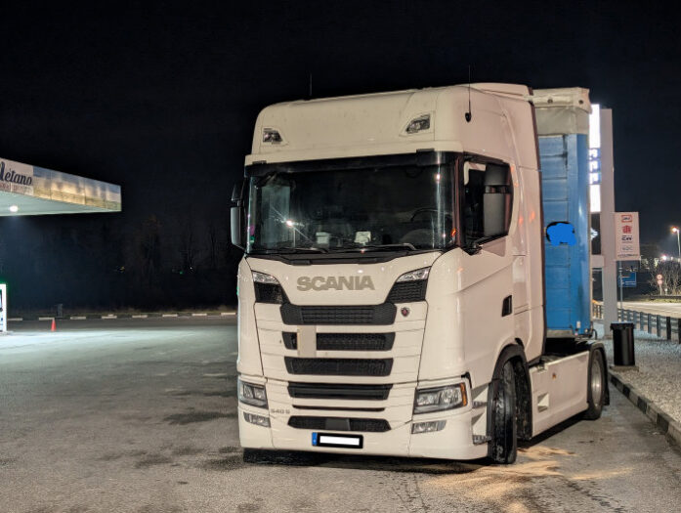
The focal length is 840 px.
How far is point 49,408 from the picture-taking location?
1232cm

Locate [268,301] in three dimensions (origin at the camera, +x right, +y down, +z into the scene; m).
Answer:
(-0.64, 0.40, 7.47)

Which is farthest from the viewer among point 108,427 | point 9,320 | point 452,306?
point 9,320

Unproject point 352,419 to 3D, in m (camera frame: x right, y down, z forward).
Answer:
(0.10, 1.39, 7.18)

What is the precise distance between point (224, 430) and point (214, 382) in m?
5.21

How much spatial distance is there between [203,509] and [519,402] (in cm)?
330

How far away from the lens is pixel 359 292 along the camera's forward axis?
7.11 metres

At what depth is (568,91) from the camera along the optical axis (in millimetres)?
9812

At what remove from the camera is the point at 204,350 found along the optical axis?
22922 mm

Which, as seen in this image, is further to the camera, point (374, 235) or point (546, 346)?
point (546, 346)

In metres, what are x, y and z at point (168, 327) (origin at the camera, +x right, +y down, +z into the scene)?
(-7.33, 3.04, 35.88)

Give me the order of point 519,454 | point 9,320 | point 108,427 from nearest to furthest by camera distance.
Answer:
point 519,454, point 108,427, point 9,320

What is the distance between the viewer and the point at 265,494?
6.96 m

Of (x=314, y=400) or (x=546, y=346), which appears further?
(x=546, y=346)

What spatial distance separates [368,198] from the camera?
745 centimetres

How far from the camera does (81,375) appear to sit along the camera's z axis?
55.5ft

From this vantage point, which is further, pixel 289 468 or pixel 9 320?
pixel 9 320

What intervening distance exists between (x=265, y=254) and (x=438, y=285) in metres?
1.65

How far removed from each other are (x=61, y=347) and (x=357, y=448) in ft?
64.8

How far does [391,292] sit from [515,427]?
1.87 meters

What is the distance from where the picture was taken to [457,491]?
6.95m

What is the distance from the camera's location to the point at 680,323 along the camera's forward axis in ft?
73.4

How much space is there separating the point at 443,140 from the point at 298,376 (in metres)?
2.41
